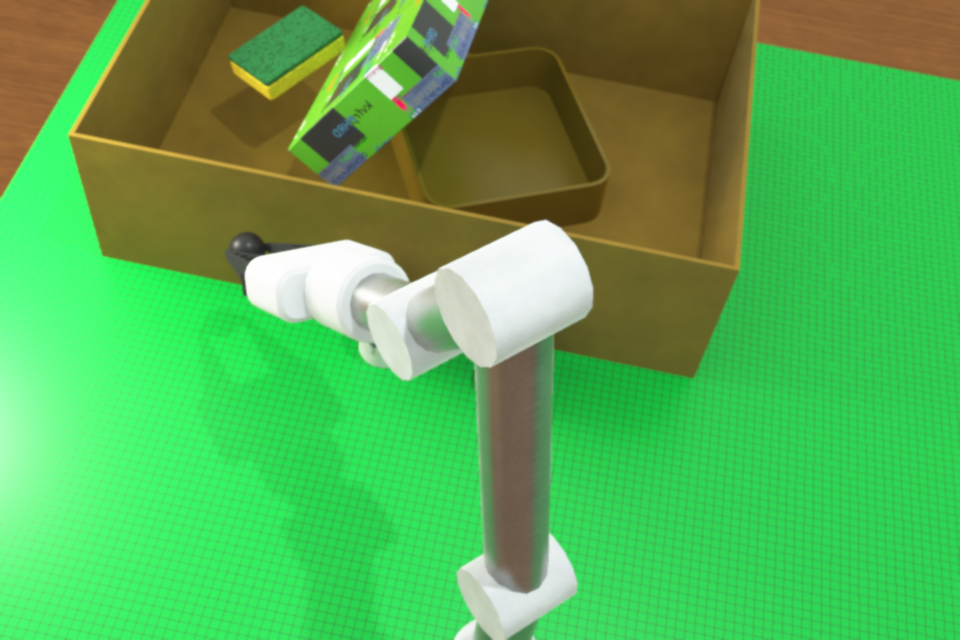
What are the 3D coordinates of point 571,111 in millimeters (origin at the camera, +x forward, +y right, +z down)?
(1284, 101, -230)

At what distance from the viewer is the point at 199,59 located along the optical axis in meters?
1.32

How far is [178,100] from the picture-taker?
128.0 centimetres

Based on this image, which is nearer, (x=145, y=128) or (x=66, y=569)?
(x=66, y=569)

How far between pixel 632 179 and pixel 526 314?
0.73m

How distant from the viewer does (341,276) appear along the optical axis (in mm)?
826

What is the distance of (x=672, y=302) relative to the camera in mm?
1051

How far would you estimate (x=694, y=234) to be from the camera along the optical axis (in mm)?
1243

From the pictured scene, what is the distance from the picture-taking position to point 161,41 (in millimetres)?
1194

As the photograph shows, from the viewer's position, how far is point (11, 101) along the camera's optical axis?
87.59 inches

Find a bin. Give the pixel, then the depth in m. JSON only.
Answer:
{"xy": [507, 143], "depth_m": 1.296}

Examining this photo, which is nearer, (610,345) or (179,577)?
(179,577)

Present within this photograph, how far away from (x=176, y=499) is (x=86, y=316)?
0.22 m

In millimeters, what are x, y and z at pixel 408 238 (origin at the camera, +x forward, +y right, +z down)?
(1051, -65, -74)

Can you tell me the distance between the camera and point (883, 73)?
142.8 cm

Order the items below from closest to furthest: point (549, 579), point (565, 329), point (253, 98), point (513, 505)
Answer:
1. point (513, 505)
2. point (549, 579)
3. point (565, 329)
4. point (253, 98)

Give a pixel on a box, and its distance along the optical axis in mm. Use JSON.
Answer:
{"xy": [385, 80], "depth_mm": 1014}

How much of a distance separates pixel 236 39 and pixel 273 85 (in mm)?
229

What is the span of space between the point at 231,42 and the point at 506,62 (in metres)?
0.33
